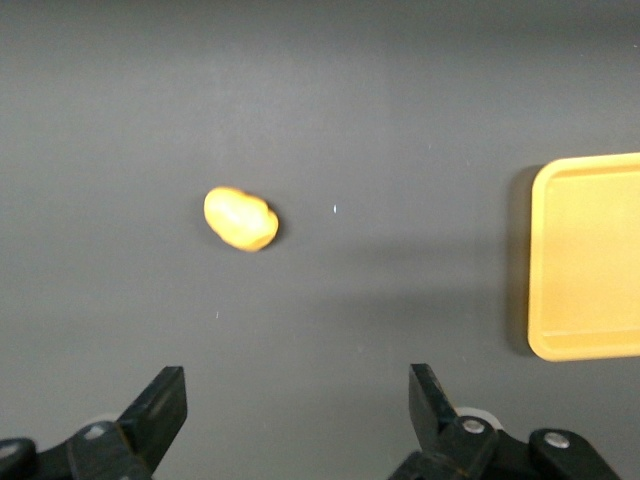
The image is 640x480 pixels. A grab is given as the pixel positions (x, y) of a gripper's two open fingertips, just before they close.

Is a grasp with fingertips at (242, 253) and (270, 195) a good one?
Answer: Yes

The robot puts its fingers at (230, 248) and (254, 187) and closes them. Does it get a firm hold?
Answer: Yes

